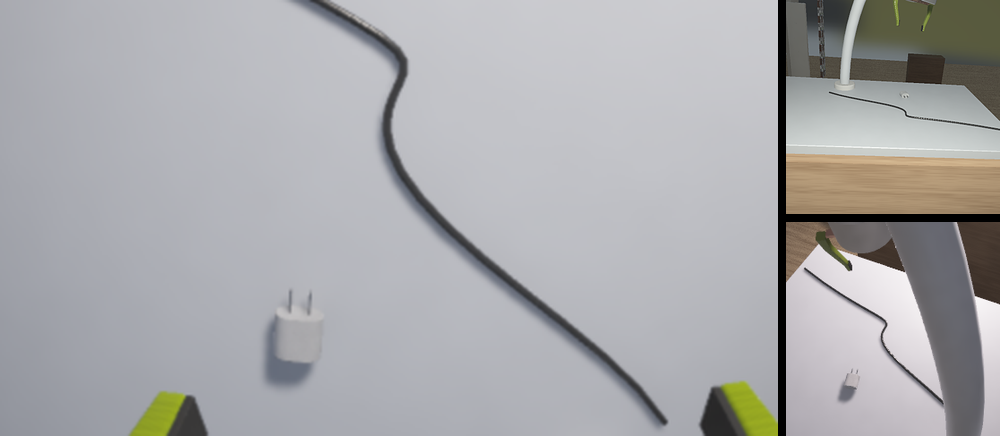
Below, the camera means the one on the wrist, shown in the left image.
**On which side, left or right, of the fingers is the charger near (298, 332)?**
Easy: left.

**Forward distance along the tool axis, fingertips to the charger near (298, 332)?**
The charger near (298, 332) is 8.8 inches ahead.

